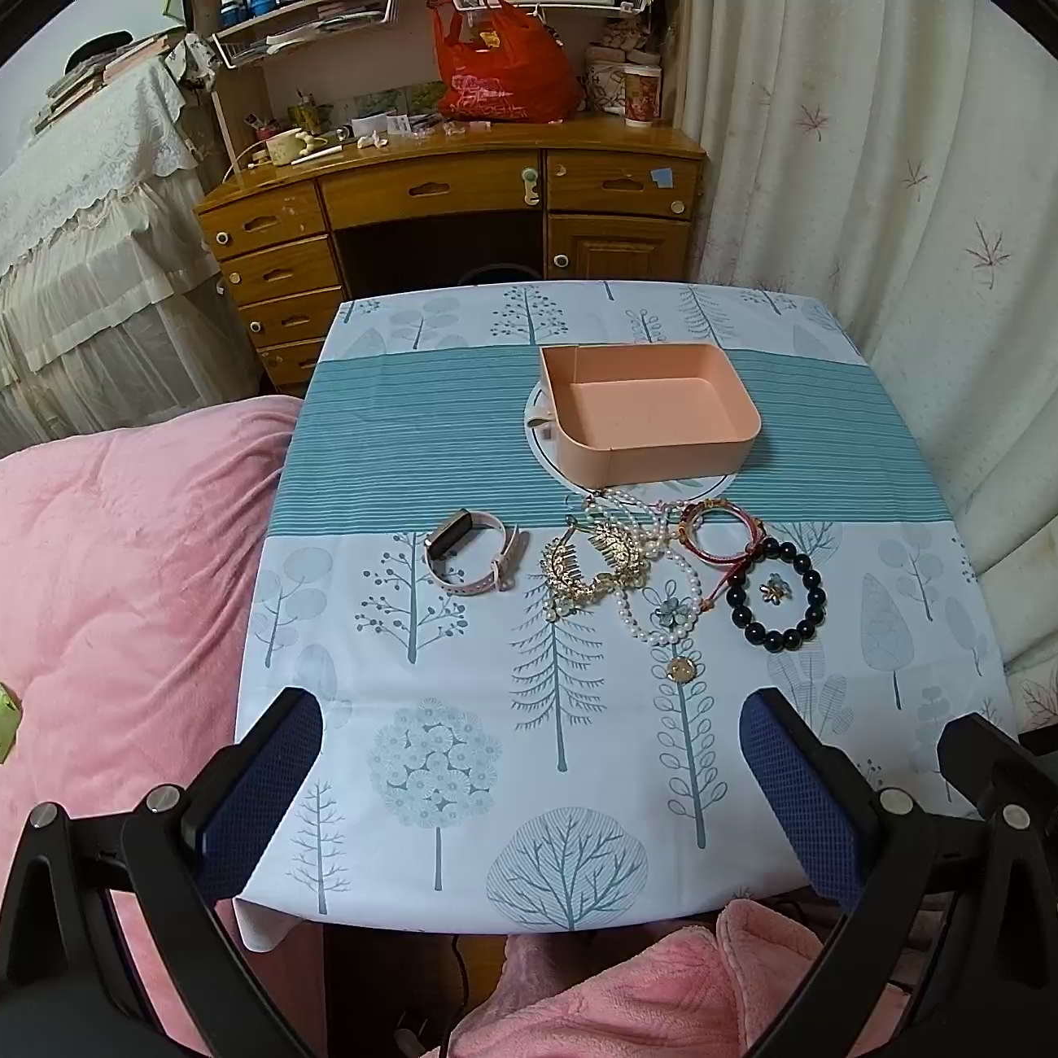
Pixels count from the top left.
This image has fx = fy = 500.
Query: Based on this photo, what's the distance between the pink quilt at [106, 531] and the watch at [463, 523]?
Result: 61.4 centimeters
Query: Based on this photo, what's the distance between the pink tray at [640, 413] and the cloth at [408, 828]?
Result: 39.1 centimeters
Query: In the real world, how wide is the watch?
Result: 6.4 centimeters
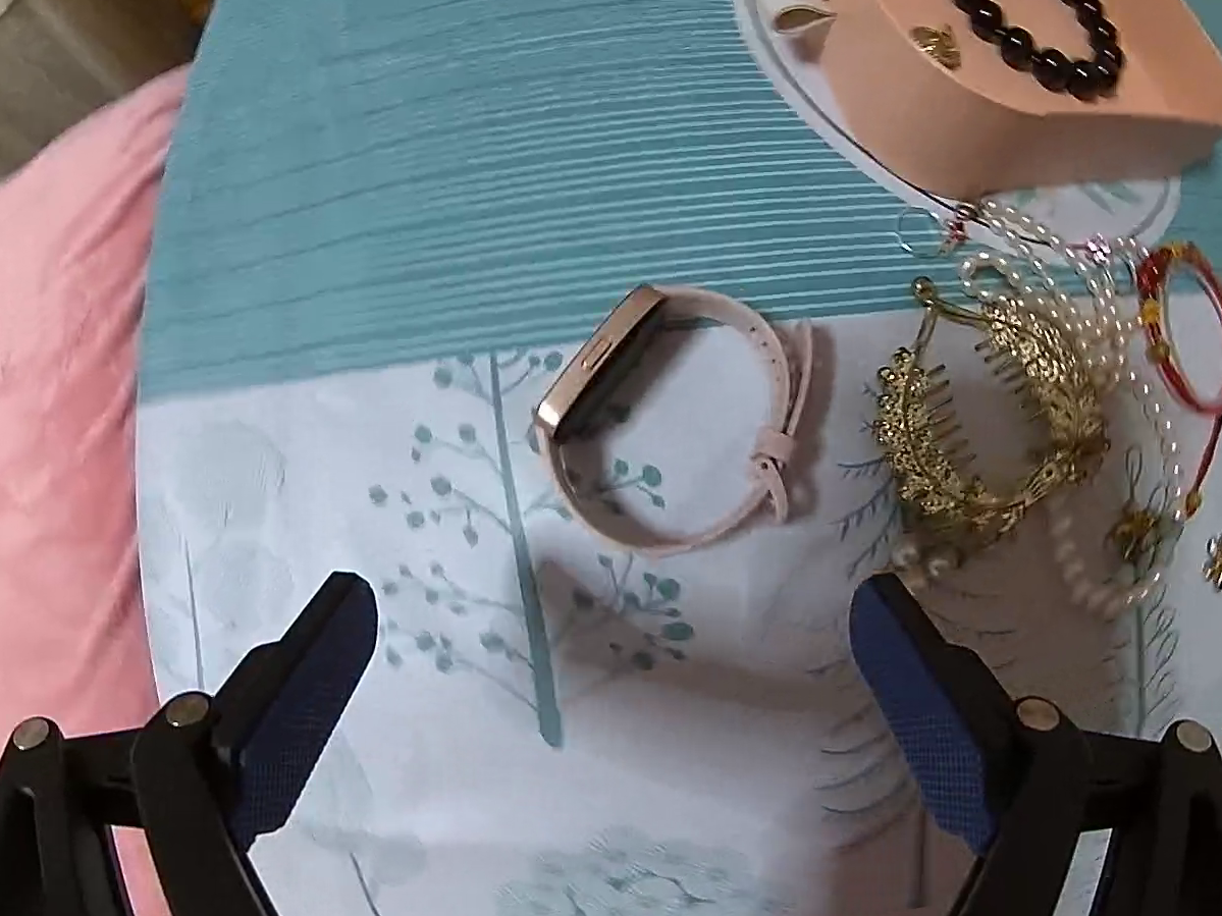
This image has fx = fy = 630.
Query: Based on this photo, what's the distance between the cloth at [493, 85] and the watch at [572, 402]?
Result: 12.0 centimeters
